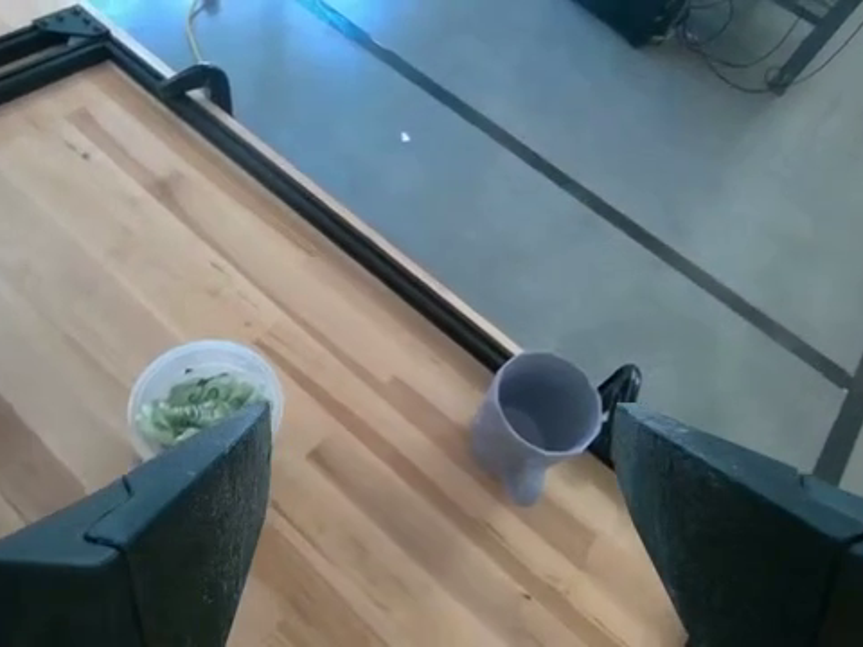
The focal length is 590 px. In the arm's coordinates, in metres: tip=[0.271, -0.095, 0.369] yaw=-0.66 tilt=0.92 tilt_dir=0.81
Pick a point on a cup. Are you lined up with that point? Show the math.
Cup: pixel (536, 425)
Going straight down, the gripper lands at: (338, 620)
Offset right in the picture ~ 0.162 m
Offset up in the picture ~ 0.153 m
Picture right, in the arm's axes = (cos(yaw), sin(yaw)) = (cos(-0.66), sin(-0.66)) = (0.790, -0.613)
Picture up, in the arm's axes = (-sin(yaw), cos(yaw)) = (0.613, 0.790)
Move = offset right * picture right + offset up * picture up = 0.162 * (0.790, -0.613) + 0.153 * (0.613, 0.790) = (0.222, 0.022) m
Goal = tip + move = (0.271, -0.095) + (0.222, 0.022) = (0.493, -0.073) m
Distance to move = sqrt(0.222**2 + 0.022**2) = 0.223 m
Lined up (within 0.02 m)? 0.223 >= 0.02, so no
